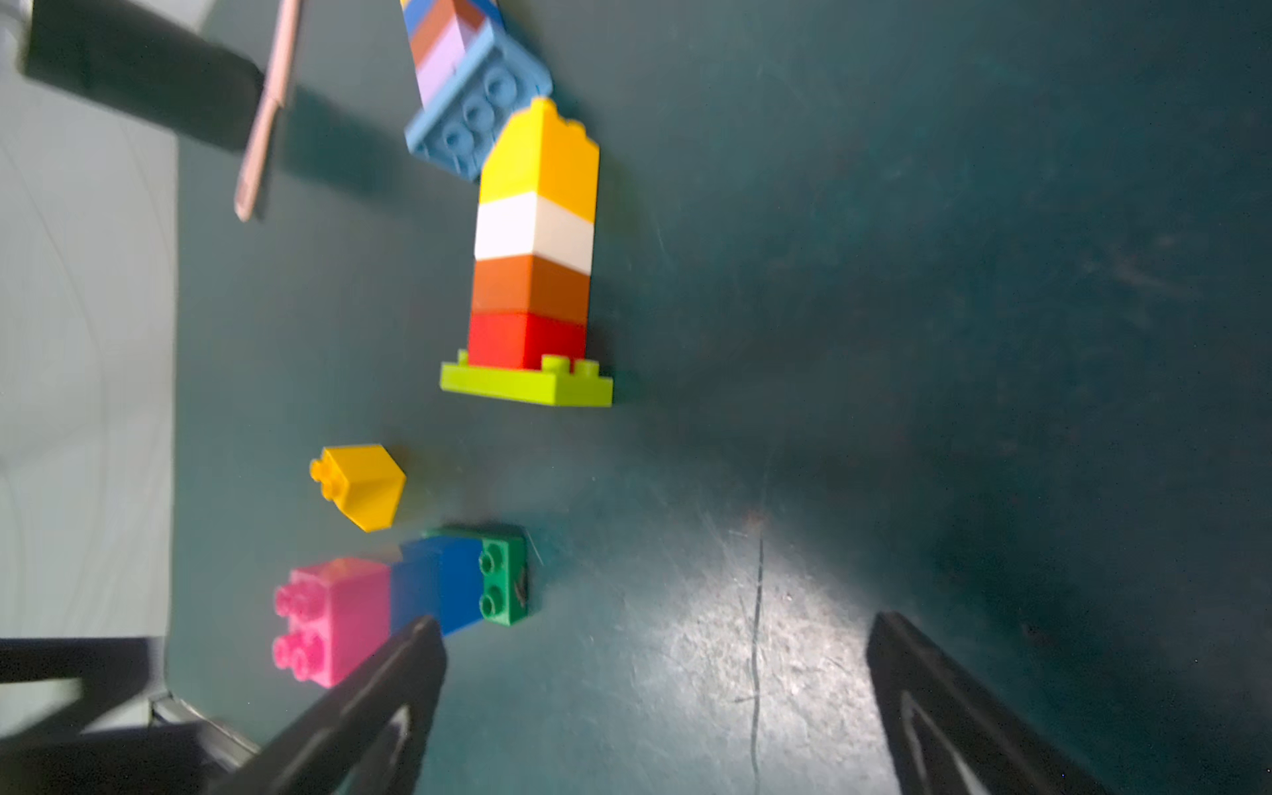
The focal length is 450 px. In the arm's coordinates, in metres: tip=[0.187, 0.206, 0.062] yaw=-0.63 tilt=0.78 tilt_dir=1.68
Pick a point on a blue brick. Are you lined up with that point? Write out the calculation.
Blue brick: at (501, 75)
Going straight down, the gripper lands at: (743, 576)
Gap right in the image ≈ -0.097 m
Gap up in the image ≈ 0.184 m
Image right, in the arm's axes = (cos(yaw), sin(yaw)) = (cos(-0.63), sin(-0.63)) = (0.808, -0.589)
Image up, in the arm's axes = (-sin(yaw), cos(yaw)) = (0.589, 0.808)
Move = gap right * image right + gap up * image up = -0.097 * (0.808, -0.589) + 0.184 * (0.589, 0.808) = (0.030, 0.206) m
Goal = tip + move = (0.187, 0.206) + (0.030, 0.206) = (0.217, 0.412) m
Length of the move = sqrt(0.030^2 + 0.206^2) = 0.208 m
Lined up (within 0.02 m)? 0.208 >= 0.02, so no
